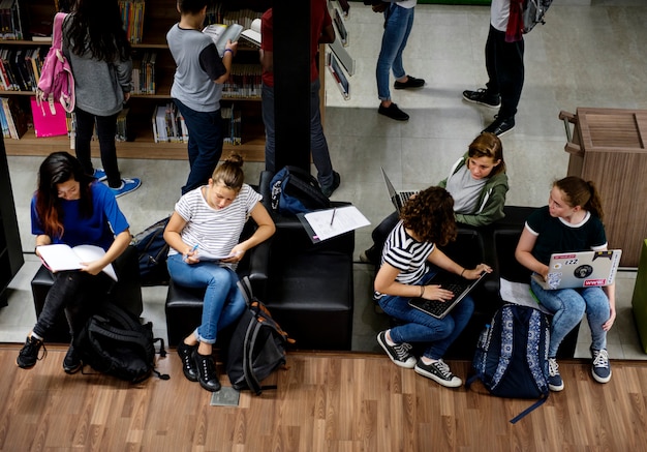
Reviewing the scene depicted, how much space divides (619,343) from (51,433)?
319 centimetres

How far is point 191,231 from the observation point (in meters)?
5.00

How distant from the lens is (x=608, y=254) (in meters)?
4.77

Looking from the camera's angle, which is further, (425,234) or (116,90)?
(116,90)

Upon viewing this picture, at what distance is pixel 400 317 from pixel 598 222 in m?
1.16

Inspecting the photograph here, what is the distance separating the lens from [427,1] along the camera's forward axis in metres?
9.03

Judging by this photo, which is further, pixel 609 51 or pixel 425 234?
pixel 609 51

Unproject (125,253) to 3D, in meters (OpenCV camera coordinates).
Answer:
(-1.11, 0.16, 5.17)

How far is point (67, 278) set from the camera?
483 cm

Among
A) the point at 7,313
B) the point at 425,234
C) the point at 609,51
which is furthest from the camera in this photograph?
the point at 609,51

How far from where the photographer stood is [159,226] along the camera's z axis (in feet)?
18.2

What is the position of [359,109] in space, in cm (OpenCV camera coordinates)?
(29, -95, 755)

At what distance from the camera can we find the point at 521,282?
520 cm

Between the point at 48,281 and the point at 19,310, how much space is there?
0.70 m

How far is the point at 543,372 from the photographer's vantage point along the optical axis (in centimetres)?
492

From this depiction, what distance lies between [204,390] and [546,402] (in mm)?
1826

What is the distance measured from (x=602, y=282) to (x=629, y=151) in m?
0.97

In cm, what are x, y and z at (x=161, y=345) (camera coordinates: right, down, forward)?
(-89, 66, 509)

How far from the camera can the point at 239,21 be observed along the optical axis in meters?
6.41

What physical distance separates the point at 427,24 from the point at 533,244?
13.9ft

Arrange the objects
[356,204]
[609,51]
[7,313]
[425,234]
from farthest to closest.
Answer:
[609,51] → [356,204] → [7,313] → [425,234]

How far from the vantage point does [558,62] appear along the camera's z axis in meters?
8.23

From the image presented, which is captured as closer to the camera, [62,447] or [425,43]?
[62,447]
